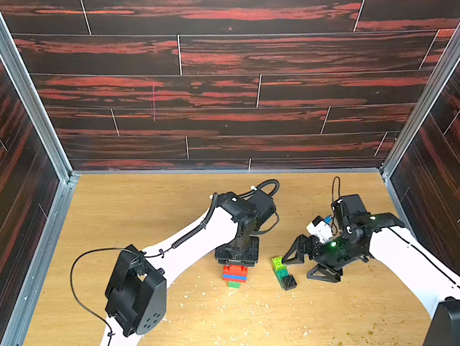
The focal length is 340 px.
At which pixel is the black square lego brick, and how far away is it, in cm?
(289, 282), 91.3 cm
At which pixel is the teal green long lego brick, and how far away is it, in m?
(280, 273), 0.951 m
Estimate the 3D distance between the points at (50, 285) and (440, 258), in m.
1.129
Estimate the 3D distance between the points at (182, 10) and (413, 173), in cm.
87.2
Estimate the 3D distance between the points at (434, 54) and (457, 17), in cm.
9.2
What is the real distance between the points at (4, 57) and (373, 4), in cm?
95.0
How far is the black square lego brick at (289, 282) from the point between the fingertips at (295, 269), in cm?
8.8
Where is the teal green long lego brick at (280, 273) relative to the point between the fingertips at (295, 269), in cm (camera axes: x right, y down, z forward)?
-1.6, 3.4, 11.0
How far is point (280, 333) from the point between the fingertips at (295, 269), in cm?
17.5
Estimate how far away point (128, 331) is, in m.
0.541
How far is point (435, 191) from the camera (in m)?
0.989
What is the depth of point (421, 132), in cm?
106.8
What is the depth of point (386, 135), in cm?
114.1
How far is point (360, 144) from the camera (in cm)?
117.4
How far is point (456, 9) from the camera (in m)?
0.827
